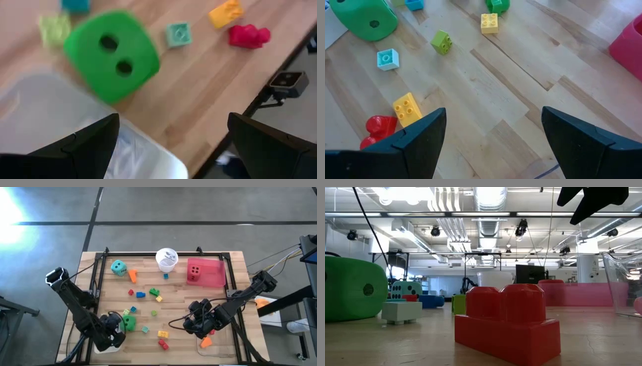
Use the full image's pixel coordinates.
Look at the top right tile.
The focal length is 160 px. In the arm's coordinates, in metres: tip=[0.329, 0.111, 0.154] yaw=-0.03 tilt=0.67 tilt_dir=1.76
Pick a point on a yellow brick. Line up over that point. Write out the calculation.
Yellow brick: pixel (406, 108)
Spot straight below the gripper: (506, 129)
Offset right in the image ~ -0.165 m
Offset up in the image ~ 0.033 m
Image right, in the arm's axes = (cos(yaw), sin(yaw)) = (cos(-0.03), sin(-0.03)) = (1.000, -0.030)
Image up, in the arm's axes = (-sin(yaw), cos(yaw)) = (0.030, 1.000)
Move = offset right * image right + offset up * image up = -0.165 * (1.000, -0.030) + 0.033 * (0.030, 1.000) = (-0.164, 0.038) m
Target = tip + move = (0.329, 0.111) + (-0.164, 0.038) = (0.165, 0.149) m
Distance to move = sqrt((-0.164)**2 + 0.038**2) = 0.168 m
Lined up before moving (within 0.02 m)? 0.168 >= 0.02, so no
